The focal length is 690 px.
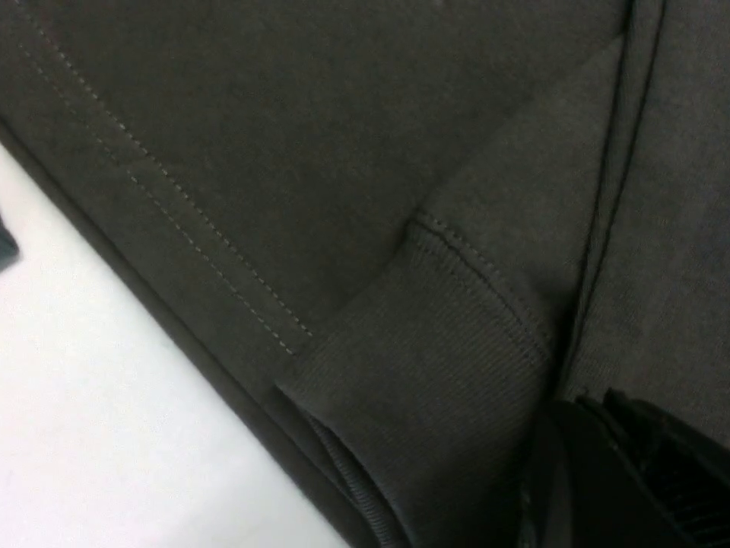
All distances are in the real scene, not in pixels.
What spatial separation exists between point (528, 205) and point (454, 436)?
55 millimetres

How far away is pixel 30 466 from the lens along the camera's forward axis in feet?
0.556

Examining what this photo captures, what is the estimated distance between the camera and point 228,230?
166mm

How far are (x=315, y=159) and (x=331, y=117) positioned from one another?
0.011m

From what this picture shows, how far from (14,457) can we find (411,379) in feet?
0.336

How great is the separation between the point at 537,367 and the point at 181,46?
113 millimetres

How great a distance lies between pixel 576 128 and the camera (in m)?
0.160

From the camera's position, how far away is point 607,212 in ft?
0.516

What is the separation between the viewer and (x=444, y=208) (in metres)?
0.159

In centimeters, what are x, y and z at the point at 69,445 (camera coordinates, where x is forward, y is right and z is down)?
(16.9, -7.4, 4.3)

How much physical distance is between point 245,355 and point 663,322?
0.318 feet

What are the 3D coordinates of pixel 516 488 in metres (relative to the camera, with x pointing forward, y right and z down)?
(0.157, 0.034, 0.049)

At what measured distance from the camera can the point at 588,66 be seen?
162 mm

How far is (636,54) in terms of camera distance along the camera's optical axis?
16.0 cm

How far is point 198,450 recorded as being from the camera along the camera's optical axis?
168mm

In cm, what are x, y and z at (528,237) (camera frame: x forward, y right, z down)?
(15.6, 3.6, -0.8)

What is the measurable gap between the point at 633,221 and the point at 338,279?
0.068 meters

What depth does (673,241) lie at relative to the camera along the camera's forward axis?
6.22 inches
